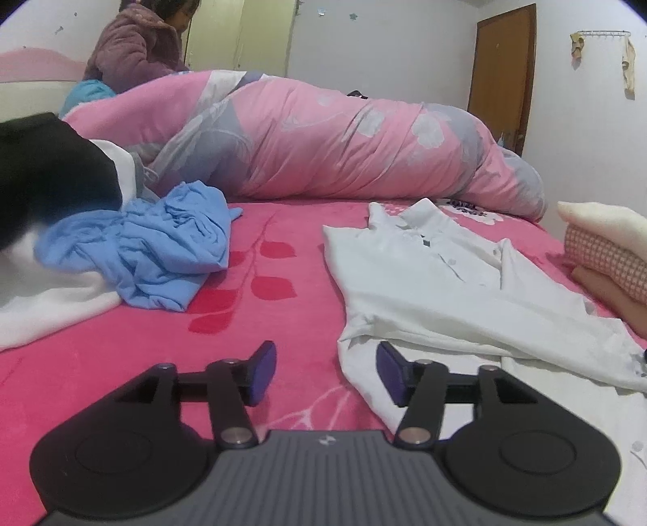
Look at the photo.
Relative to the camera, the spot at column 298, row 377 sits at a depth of 7.7 inches.
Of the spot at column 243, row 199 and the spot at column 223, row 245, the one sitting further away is the spot at column 243, row 199.
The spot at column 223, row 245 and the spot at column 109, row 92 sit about 22.0 inches from each other.
